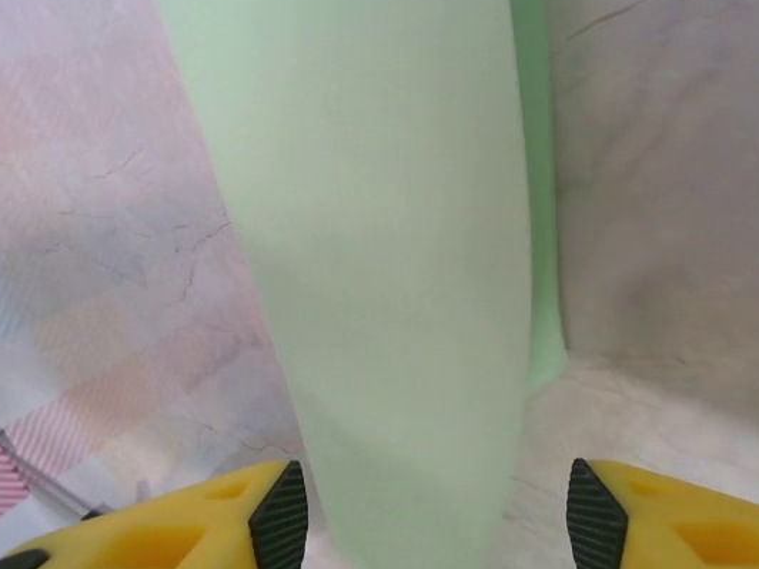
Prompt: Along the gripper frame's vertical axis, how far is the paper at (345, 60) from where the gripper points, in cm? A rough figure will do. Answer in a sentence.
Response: Shift 6 cm up to line up.

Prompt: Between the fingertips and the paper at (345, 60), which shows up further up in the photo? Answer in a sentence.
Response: In the photo, the paper at (345, 60) appears further up.

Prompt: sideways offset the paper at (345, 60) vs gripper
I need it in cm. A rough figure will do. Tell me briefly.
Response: Best guess: 2 cm to the left.

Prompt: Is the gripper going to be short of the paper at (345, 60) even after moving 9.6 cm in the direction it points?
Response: No

